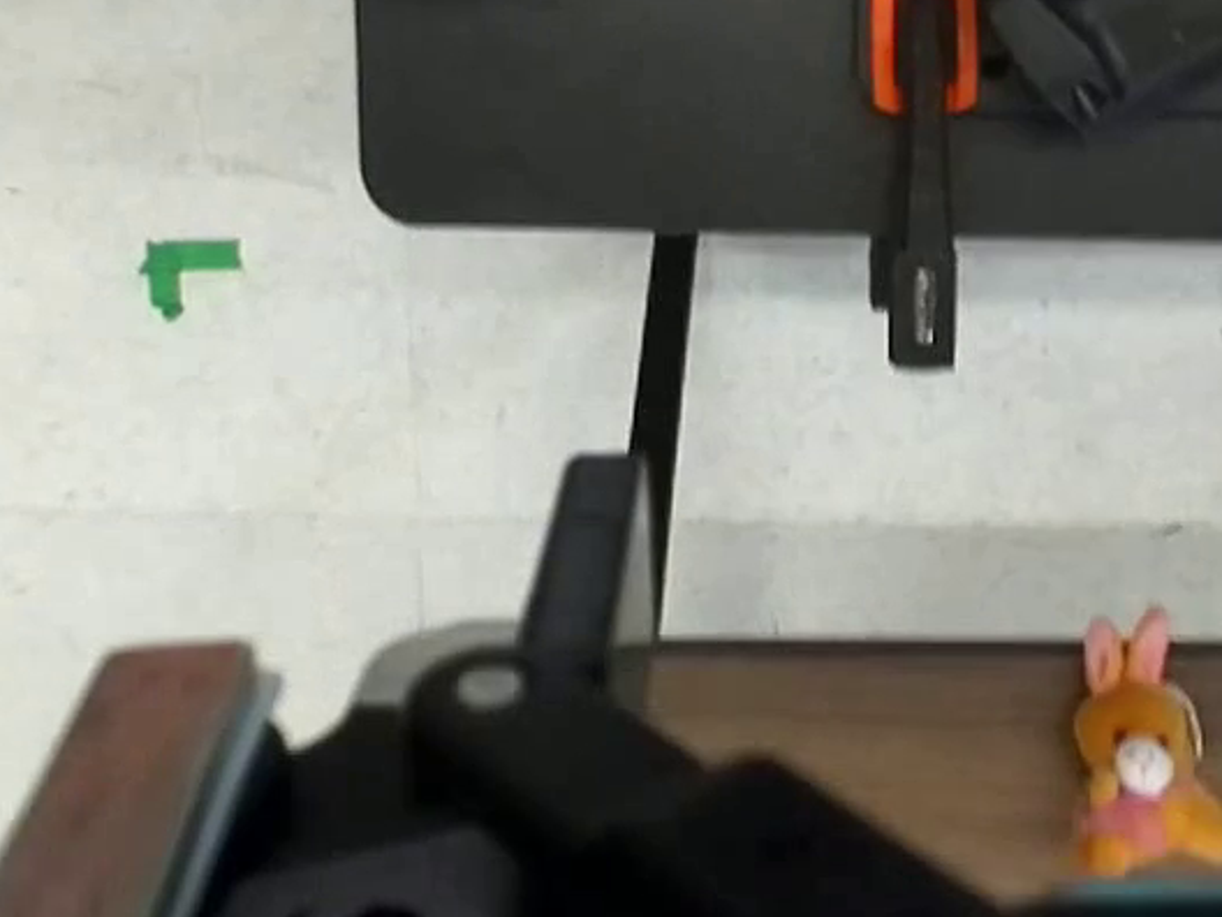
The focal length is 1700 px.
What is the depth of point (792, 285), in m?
1.328
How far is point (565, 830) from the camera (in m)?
0.095
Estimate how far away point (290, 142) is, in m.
1.320
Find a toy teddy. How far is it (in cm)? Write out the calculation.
Location: (1153, 809)
Edges: (1138, 622), (1163, 855)
Span in the image = √((1163 - 1138)² + (855 - 622)²) = 234 px
Physical span ≈ 8.0 cm
Distance = focal length × physical span / span in the image = 1700 × 8.0 / 234 = 58.1 cm
